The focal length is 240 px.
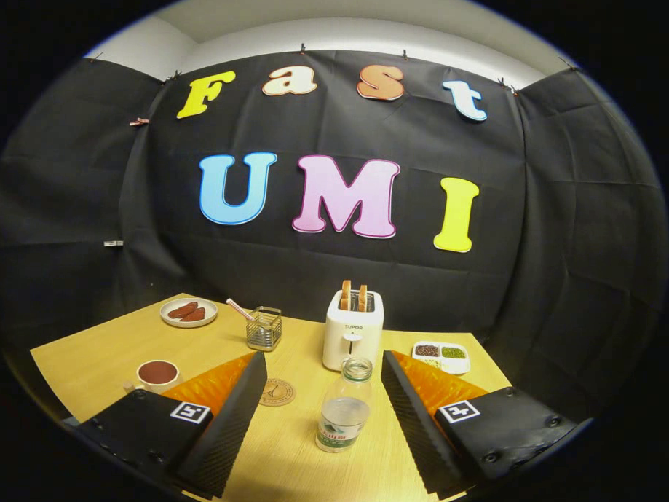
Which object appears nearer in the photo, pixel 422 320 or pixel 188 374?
pixel 188 374

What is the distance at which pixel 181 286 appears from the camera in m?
0.906

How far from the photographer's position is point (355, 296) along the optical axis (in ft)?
1.972

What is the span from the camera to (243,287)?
842 mm

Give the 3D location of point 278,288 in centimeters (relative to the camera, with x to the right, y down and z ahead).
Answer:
(-20.0, 15.4, 82.4)

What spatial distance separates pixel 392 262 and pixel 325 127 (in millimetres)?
605

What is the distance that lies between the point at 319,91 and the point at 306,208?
0.577 m

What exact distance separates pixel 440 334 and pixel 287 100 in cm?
113.0

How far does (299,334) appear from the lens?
0.637m

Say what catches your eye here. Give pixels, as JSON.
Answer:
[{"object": "uncapped clear plastic bottle", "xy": [343, 406]}]

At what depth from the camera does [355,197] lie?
769 millimetres

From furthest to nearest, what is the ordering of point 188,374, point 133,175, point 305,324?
point 133,175 → point 305,324 → point 188,374

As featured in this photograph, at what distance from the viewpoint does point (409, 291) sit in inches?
30.81

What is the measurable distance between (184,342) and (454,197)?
983mm

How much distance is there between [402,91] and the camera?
0.727 meters

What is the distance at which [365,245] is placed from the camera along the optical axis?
0.779m

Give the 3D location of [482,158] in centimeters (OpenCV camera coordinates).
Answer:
(57.5, -41.5, 73.1)

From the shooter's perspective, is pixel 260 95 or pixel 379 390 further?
pixel 260 95
